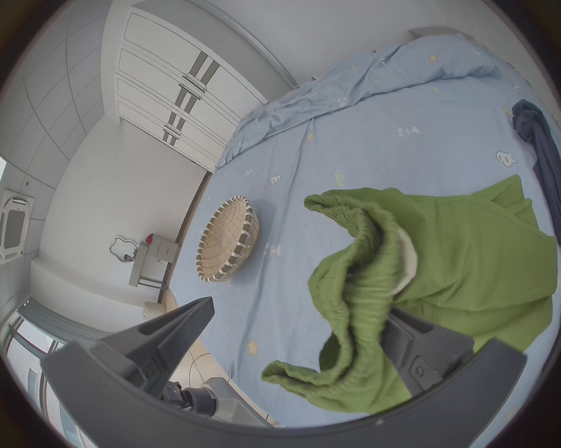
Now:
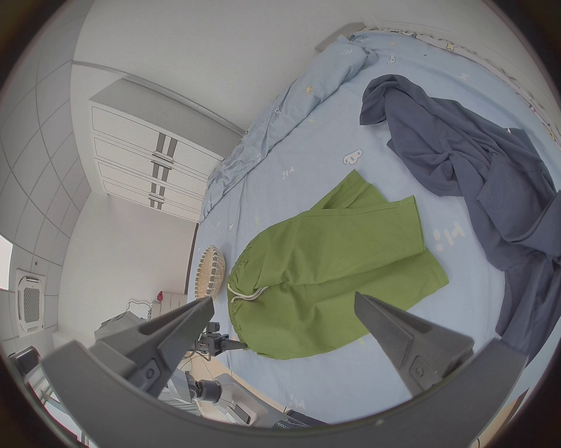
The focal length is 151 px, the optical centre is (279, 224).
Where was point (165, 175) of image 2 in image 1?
[190, 105]
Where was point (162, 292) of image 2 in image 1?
[152, 235]
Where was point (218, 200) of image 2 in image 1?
[255, 143]
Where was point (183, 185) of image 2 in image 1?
[208, 123]
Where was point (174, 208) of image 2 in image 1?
[188, 147]
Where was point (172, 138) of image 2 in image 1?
[214, 61]
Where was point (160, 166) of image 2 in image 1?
[188, 93]
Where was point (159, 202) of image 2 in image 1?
[174, 137]
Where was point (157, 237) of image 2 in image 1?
[162, 176]
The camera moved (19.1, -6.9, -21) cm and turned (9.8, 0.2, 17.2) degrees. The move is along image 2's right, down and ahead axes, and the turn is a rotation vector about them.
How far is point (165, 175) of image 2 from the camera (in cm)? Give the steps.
Match in image 1: (190, 105)
Lens distortion: too large to triangulate
Depth ≈ 142.9 cm
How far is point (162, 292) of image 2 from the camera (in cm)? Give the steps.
Match in image 1: (152, 235)
Lens distortion: too large to triangulate
Depth ≈ 235.9 cm
